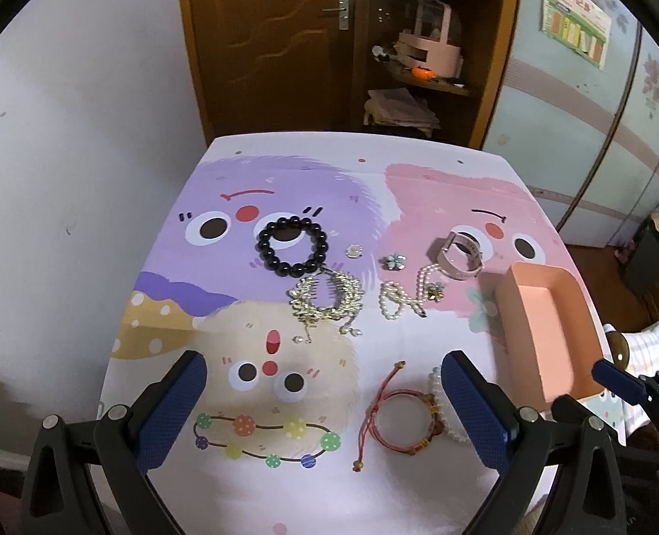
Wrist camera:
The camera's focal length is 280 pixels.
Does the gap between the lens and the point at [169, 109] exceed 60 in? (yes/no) No
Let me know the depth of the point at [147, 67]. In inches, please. ~28.9 in
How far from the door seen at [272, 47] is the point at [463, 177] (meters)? ~1.244 m
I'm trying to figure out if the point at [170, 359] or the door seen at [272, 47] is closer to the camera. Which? The point at [170, 359]
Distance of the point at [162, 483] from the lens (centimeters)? ~16.4 cm
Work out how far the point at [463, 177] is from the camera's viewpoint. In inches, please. ~18.4 in
